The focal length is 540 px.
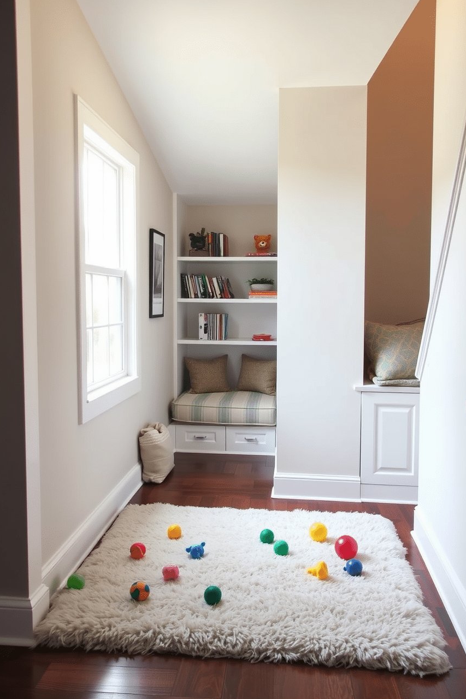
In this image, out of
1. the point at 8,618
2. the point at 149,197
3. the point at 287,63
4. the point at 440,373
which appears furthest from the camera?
the point at 149,197

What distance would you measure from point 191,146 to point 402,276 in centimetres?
184

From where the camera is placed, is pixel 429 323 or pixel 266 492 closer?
pixel 429 323

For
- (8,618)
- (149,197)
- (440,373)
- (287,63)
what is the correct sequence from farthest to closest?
(149,197) > (287,63) > (440,373) > (8,618)

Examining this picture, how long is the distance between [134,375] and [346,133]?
188 cm

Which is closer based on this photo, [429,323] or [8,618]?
[8,618]

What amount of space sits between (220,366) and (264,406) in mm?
664

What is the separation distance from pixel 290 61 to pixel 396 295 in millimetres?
1947

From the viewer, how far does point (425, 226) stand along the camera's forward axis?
4077mm

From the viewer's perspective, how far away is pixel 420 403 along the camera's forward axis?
2760 millimetres

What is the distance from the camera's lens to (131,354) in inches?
130

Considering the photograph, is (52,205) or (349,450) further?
(349,450)

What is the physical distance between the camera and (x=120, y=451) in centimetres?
309

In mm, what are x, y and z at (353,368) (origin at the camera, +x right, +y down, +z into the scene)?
(709, 113, 3171)

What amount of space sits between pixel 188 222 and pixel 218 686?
374cm

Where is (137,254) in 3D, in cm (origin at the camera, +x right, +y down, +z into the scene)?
(-58, -57, 327)

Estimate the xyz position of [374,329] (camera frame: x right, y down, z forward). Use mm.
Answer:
(881, -124, 3357)

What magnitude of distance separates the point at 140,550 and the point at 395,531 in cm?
125

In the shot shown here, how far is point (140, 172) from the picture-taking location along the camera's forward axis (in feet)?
11.1

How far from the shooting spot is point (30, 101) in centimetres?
188

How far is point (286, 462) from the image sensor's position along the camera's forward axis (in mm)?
3259

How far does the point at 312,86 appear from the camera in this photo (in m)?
3.05

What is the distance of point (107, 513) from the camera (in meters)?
2.83
